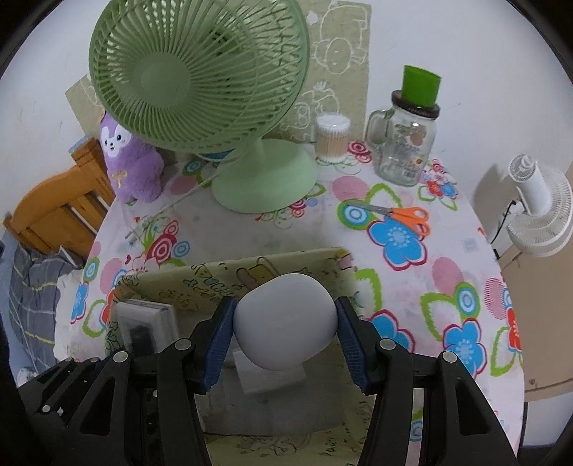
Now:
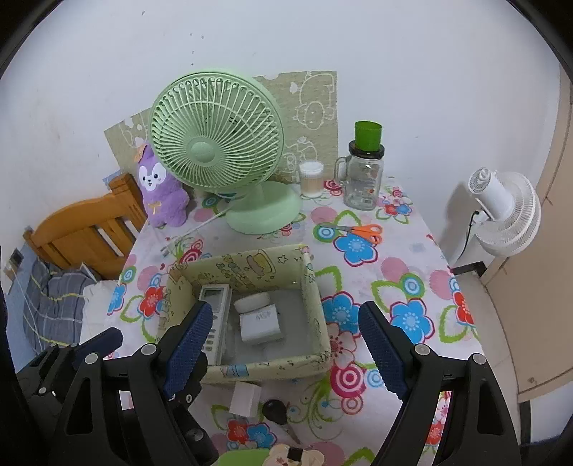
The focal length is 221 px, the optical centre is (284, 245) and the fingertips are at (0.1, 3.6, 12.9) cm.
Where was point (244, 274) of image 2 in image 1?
[234, 293]
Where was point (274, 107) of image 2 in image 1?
[295, 10]
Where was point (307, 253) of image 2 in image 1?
[350, 269]
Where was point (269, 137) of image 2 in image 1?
[279, 61]
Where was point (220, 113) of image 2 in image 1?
[196, 21]
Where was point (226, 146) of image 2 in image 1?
[202, 74]
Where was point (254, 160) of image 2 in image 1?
[251, 97]
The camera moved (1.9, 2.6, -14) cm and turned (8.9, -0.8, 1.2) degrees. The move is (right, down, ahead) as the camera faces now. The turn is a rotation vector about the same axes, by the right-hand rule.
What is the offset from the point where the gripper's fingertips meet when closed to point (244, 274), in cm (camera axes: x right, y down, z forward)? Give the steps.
Match in image 1: (234, 293)
Lens distortion: small
Without the rotation = (234, 293) rotated by (-8.9, 0.8, -1.2) degrees = (236, 331)
Disparity in y = 331 - 274 = 57 px
Pixels from centre = 331 - 245 = 86 px
Depth = (focal length * move down - pixels from centre * move ahead) / disparity = (221 * 2.6 - 86 * (-14)) / 57 = (574.6 - (-1204)) / 57 = 1778.6 / 57 = 31.2 cm
Right of the camera = (x - centre x) * depth / focal length = (244 - 284) * 31.2 / 221 = -5.6 cm
Down from the camera = (y - centre y) * depth / focal length = (274 - 245) * 31.2 / 221 = 4.1 cm
From the fingertips = (right, down, depth) - fingertips = (-5.6, 4.1, 31.2) - (0.1, 3.6, 12.9) = (-5.7, 0.5, 18.3) cm
Between the fingers? no
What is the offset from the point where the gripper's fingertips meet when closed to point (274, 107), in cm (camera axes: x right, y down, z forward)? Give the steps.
Match in image 1: (295, 10)
Lens distortion: too large to triangulate
Estimated depth ≈ 24.3 cm
Right of the camera ≈ -1.3 cm
Down from the camera ≈ -17.7 cm
From the fingertips = (right, down, depth) - fingertips = (-1.3, -17.7, 24.3) - (0.1, 3.6, 12.9) = (-1.4, -21.3, 11.4) cm
Between the fingers? no
